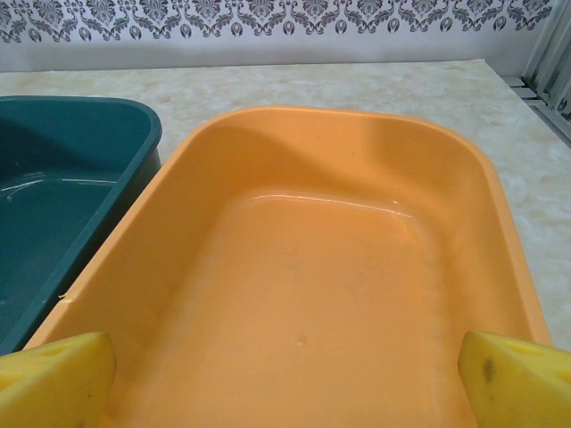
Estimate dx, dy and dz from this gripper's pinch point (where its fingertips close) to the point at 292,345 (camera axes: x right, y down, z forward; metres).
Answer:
(0.003, 0.028, 0.080)

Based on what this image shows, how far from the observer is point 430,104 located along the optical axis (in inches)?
13.75

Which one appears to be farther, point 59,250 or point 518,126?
point 518,126

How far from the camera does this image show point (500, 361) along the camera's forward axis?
78 millimetres

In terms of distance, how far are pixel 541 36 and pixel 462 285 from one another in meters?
0.396

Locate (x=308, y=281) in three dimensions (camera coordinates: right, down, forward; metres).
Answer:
(0.013, 0.036, 0.200)

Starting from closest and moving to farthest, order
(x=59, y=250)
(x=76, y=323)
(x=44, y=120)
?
(x=76, y=323) < (x=59, y=250) < (x=44, y=120)

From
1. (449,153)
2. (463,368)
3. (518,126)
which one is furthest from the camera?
(518,126)

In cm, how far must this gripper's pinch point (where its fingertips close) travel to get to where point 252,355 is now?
8.6

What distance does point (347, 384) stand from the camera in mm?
160

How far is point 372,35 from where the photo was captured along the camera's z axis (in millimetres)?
405

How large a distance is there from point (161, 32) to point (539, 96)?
444 mm

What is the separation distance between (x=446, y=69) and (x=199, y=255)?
0.367m

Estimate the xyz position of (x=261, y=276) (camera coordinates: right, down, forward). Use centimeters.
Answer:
(-1.4, 3.4, 20.3)

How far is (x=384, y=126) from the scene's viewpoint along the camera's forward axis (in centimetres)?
21.3

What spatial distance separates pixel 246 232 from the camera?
0.747ft

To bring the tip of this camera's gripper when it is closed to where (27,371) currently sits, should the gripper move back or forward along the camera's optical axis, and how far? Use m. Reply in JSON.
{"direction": "back", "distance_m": 0.023}

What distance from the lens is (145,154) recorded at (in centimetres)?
18.8

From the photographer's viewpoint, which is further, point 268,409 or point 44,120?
point 44,120

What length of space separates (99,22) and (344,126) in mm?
349

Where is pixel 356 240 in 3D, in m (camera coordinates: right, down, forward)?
(0.044, 0.014, 0.221)

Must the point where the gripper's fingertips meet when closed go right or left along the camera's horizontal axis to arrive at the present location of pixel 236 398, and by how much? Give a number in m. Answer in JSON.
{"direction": "left", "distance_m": 0.023}

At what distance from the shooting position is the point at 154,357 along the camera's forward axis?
0.552ft

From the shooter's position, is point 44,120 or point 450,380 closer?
point 450,380

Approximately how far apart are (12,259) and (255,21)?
33.6cm

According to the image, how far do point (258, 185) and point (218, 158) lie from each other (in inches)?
1.43

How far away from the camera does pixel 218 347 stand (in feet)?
0.572
